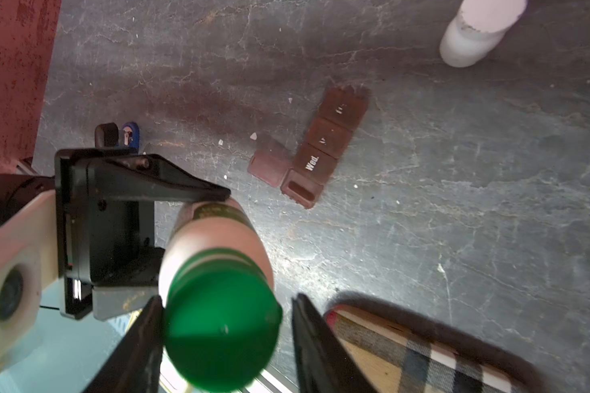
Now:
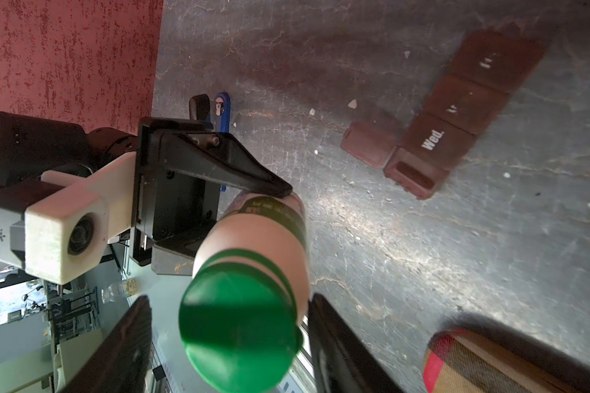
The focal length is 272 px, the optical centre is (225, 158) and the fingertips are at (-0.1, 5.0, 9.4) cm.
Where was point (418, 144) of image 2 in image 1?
[303, 166]
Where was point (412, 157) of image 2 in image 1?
[299, 176]
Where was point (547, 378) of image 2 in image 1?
[389, 324]
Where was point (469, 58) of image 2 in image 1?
[329, 106]
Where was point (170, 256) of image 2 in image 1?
[116, 295]
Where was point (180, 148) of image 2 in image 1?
[112, 174]
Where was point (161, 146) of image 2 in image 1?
[89, 176]
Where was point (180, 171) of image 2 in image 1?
[115, 198]
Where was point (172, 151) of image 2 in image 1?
[102, 179]
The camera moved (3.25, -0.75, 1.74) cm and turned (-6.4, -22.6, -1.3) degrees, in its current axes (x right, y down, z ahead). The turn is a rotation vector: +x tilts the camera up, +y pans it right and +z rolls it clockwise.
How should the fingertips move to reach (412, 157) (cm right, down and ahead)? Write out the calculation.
Match in image 1: (299, 176)
Lens distortion: small
Corrected for the turn = (299, 176) rotated by (6.4, 22.6, 1.3) degrees = (436, 149)
Disparity in x = 436 - 412 = 24 px
Pixels from centre = 436 - 225 = 211 px
Depth = (focal length * move right - pixels from centre * move ahead) / disparity = (272 * 3.25 - 211 * 1.74) / 24 = (884 - 367.14) / 24 = 516.86 / 24 = 21.5 cm
Right of the camera = (x - centre x) * depth / focal length = (412 - 225) * 21.5 / 272 = 14.8 cm
Down from the camera = (y - centre y) * depth / focal length = (157 - 158) * 21.5 / 272 = -0.1 cm
Offset = (right, down, depth) - fingertips = (14.8, -0.1, 21.5) - (-0.1, 5.0, 9.4) = (14.9, -5.1, 12.1) cm
Between the fingers? no
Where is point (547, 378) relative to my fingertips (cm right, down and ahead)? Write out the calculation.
Match in image 1: (389, 324)
Lens distortion: small
Corrected for the turn = (389, 324) rotated by (6.4, 22.6, 1.3) degrees = (564, 348)
Disparity in y = 348 - 378 = -30 px
Pixels from centre = 348 - 158 = 190 px
Depth = (focal length * move down - pixels from centre * move ahead) / disparity = (272 * (-0.75) - 190 * 1.74) / (-30) = (-204 - 330.6) / (-30) = -534.6 / (-30) = 17.8 cm
Right of the camera ≈ 21.1 cm
Down from the camera ≈ 13.5 cm
Offset = (right, down, depth) - fingertips = (21.1, 13.5, 17.8) - (-0.1, 5.0, 9.4) = (21.2, 8.5, 8.4) cm
Between the fingers? no
